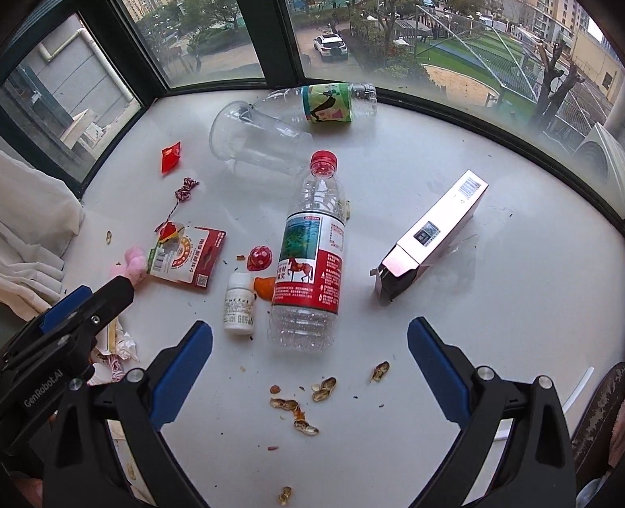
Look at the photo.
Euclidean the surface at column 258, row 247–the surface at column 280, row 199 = 74 millimetres
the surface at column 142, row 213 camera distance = 360 millimetres
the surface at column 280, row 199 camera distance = 312 millimetres
